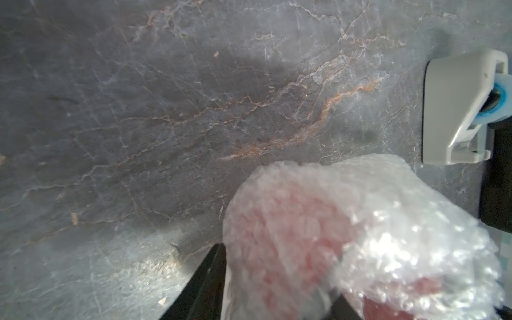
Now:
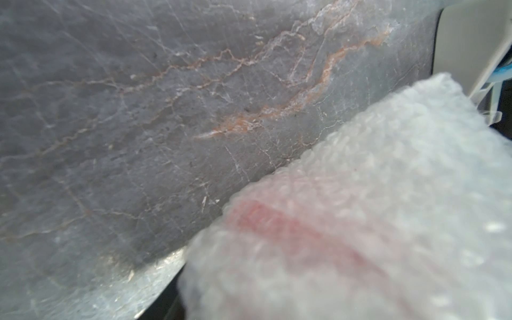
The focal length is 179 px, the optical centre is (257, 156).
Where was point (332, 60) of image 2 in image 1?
[329, 103]
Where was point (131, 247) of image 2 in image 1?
[164, 241]
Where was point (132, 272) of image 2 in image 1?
[162, 262]
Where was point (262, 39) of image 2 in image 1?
[274, 88]
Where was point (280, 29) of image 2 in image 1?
[287, 81]
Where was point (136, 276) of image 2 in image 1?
[164, 266]
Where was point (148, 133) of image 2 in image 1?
[186, 154]
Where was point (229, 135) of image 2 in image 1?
[244, 158]
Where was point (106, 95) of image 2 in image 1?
[162, 127]
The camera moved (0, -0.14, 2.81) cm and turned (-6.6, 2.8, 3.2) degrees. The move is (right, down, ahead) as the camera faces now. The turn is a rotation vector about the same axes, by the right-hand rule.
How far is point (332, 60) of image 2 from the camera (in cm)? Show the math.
In image 1: (329, 103)
Lens distortion: small, but non-square pixels can throw off triangulation
Estimated depth ≈ 12.8 cm
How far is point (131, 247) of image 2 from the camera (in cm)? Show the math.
In image 1: (164, 241)
Lens distortion: small
Corrected for the turn = (164, 241) rotated by (6.6, -2.8, -3.2) degrees = (162, 224)
Parallax in x = 162 − 131 = 31 px
Pixels from centre = 162 − 257 = -95 px
Depth = (focal length × move right − pixels from centre × move ahead) / parallax = (179 × 0 − (-95) × 2.81) / 31 = (0 − (-266.95)) / 31 = 266.95 / 31 = 8.6 cm
